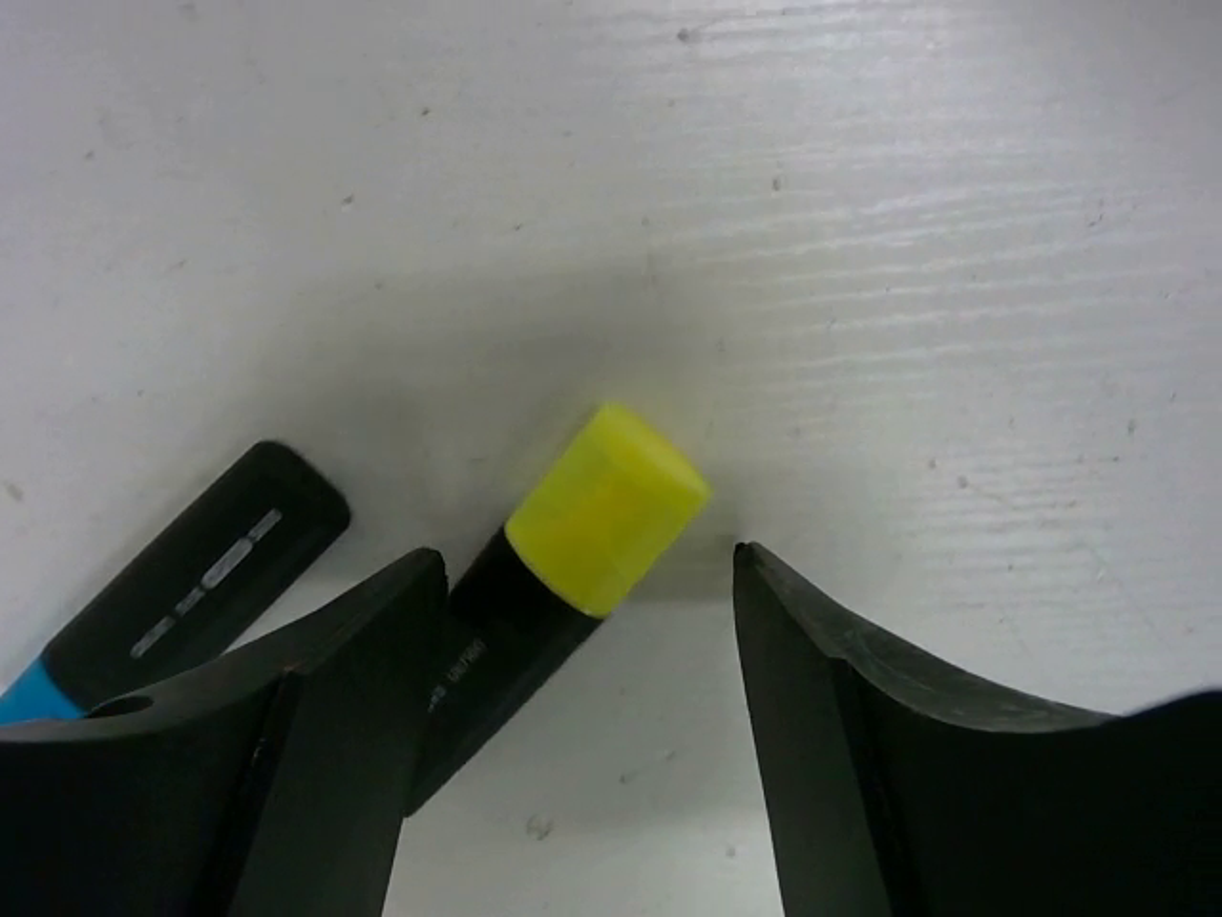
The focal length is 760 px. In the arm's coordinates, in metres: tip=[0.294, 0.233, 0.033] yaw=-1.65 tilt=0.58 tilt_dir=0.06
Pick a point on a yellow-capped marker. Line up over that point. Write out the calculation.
Yellow-capped marker: at (604, 507)
Spot straight below the gripper: (588, 561)
Gap right in the image ≈ 0.004 m
Gap up in the image ≈ 0.014 m
Image right, in the arm's axes = (cos(yaw), sin(yaw)) = (cos(-1.65), sin(-1.65)) = (-0.079, -0.997)
Image up, in the arm's axes = (-sin(yaw), cos(yaw)) = (0.997, -0.079)
Move = gap right * image right + gap up * image up = 0.004 * (-0.079, -0.997) + 0.014 * (0.997, -0.079) = (0.014, -0.005) m
Target = tip + move = (0.294, 0.233) + (0.014, -0.005) = (0.308, 0.228) m
Distance to move = sqrt(0.014^2 + (-0.005)^2) = 0.015 m
Lined up before moving (within 0.02 m)? 0.015 < 0.02, so yes
